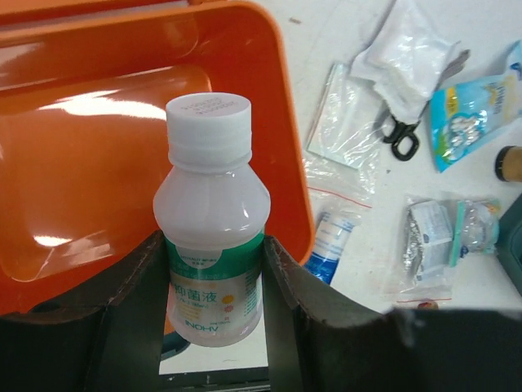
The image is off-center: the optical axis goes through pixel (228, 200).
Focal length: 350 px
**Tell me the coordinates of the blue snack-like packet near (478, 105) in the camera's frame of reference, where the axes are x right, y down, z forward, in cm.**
[27.1, -10.2, 37.7]

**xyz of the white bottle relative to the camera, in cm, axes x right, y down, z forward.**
[-0.5, 0.0, 11.5]

